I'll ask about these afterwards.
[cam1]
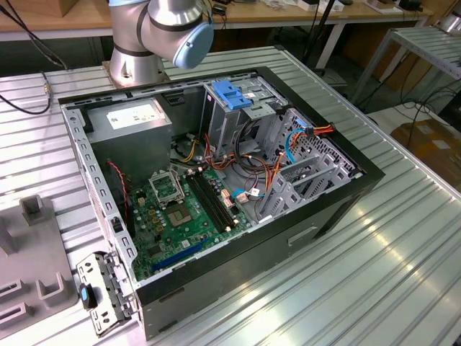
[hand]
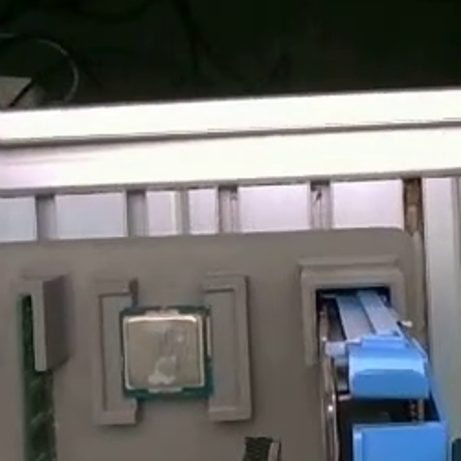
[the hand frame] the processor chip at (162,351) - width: 3.5 cm
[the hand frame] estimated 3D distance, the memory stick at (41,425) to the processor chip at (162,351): 5.7 cm
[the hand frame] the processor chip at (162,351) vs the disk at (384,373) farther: the processor chip
